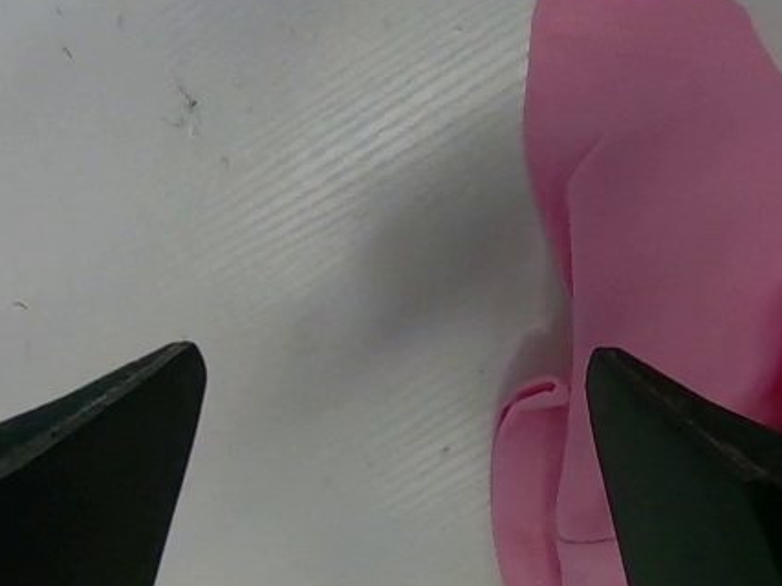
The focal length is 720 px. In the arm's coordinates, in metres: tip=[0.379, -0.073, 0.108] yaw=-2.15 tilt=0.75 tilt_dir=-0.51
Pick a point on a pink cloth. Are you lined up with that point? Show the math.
Pink cloth: at (691, 193)
Going straight down, the gripper lands at: (421, 294)
Gap right in the image ≈ 0.084 m
Gap up in the image ≈ 0.034 m
Image right, in the arm's axes = (cos(yaw), sin(yaw)) = (cos(-2.15), sin(-2.15)) = (-0.547, -0.837)
Image up, in the arm's axes = (-sin(yaw), cos(yaw)) = (0.837, -0.547)
Move = gap right · image right + gap up · image up = 0.084 · (-0.547, -0.837) + 0.034 · (0.837, -0.547) = (-0.017, -0.089) m
New position = tip + move = (0.379, -0.073) + (-0.017, -0.089) = (0.362, -0.162) m
Distance to move = √((-0.017)² + (-0.089)²) = 0.091 m
Lined up (within 0.02 m)? 0.091 ≥ 0.02, so no
